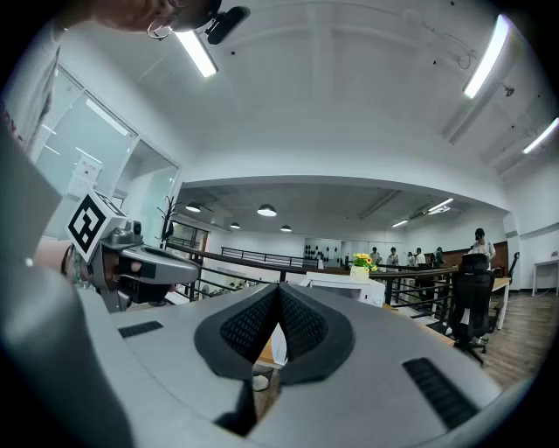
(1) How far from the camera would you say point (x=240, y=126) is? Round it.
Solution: 2.1 m
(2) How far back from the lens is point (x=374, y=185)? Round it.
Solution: 1.6 m
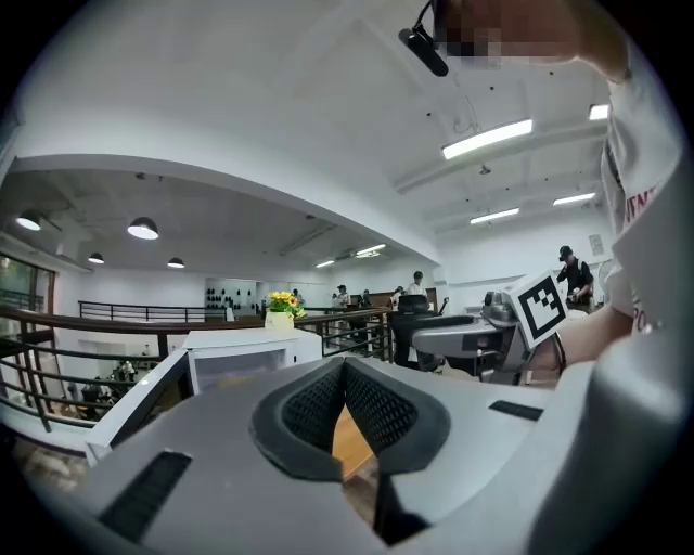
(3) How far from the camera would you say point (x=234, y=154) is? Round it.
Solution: 1.1 m
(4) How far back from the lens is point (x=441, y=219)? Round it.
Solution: 4.0 m
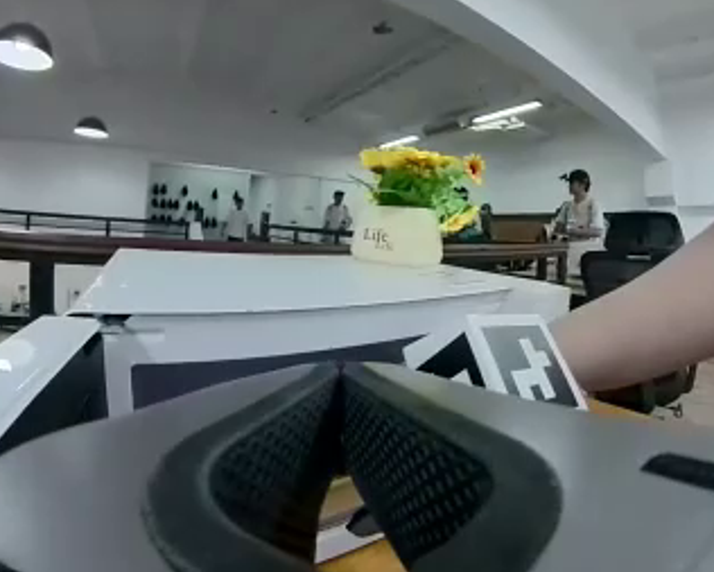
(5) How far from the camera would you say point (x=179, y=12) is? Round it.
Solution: 2.4 m
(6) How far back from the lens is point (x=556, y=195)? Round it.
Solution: 4.6 m
